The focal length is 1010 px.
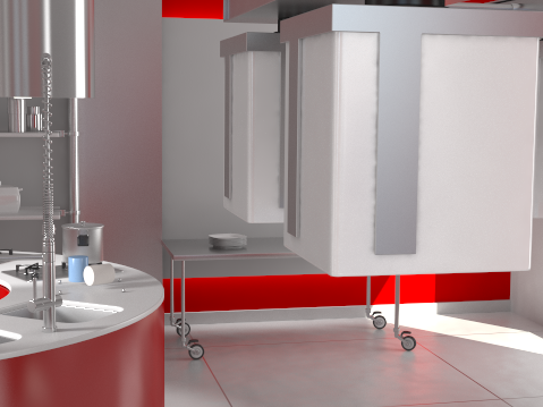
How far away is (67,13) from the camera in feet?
14.3

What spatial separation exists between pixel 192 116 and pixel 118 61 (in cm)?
62

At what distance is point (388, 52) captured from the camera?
1.47 feet

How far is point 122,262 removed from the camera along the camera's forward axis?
6910mm

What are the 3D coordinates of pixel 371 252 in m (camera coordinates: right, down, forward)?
(0.05, 0.02, 0.46)

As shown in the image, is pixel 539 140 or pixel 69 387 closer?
pixel 539 140

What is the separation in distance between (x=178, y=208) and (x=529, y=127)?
660cm

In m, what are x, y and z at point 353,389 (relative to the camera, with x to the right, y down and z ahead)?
(0.47, 1.07, 5.78)

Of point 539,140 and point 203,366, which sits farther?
point 203,366

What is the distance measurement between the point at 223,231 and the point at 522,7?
21.1ft

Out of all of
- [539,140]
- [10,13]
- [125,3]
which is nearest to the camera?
[539,140]

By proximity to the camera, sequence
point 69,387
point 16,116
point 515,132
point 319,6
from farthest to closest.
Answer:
point 16,116 > point 69,387 > point 319,6 > point 515,132

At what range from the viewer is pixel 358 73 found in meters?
0.45

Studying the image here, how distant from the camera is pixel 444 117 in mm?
458

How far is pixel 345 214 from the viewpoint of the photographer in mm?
454

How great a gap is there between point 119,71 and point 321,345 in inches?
90.1

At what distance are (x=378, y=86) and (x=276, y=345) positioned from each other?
6.44 meters

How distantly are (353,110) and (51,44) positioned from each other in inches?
159

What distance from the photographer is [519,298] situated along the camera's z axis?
7790mm

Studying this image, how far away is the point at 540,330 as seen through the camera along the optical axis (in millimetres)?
7288

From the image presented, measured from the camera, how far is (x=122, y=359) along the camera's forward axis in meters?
3.52

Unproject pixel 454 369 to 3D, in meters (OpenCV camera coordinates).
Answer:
(1.14, 1.03, 6.22)
